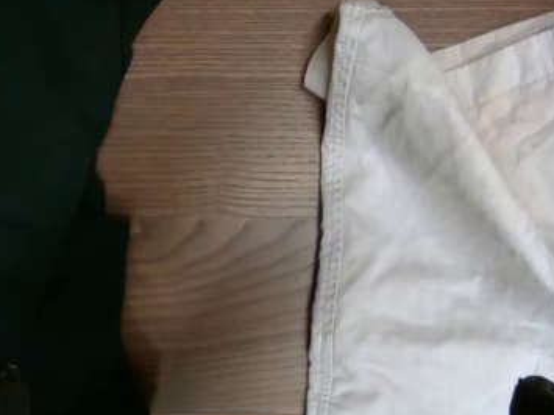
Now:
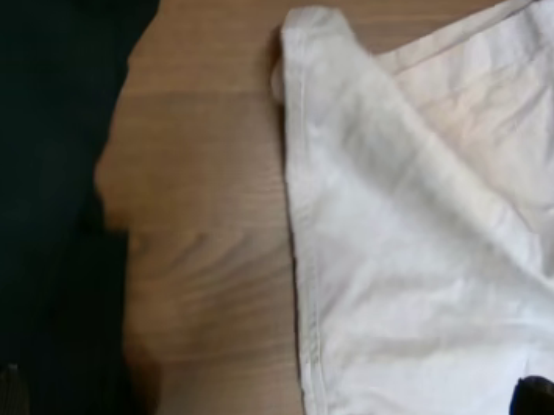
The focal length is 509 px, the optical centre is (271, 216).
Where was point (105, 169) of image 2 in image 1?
[107, 153]
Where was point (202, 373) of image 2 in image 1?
[200, 361]
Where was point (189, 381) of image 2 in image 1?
[187, 368]
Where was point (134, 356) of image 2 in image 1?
[133, 342]
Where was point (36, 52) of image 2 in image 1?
[41, 32]
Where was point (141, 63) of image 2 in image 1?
[146, 46]
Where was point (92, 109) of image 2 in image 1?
[96, 92]
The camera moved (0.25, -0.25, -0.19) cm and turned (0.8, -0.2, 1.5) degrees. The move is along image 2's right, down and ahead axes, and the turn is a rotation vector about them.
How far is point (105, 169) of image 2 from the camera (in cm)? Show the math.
Same point in image 1: (107, 153)
Lens distortion: small
Corrected for the turn = (107, 153) rotated by (-0.8, 0.2, -1.5) degrees = (108, 165)
Disparity in y = 165 - 169 = -4 px, too small to triangulate
Depth ≈ 32.1 cm
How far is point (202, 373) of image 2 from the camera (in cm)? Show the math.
Same point in image 1: (200, 361)
Lens distortion: small
Corrected for the turn = (200, 361) rotated by (-0.8, 0.2, -1.5) degrees = (205, 370)
Disparity in x = 205 - 202 = 3 px, too small to triangulate
Depth ≈ 32.1 cm
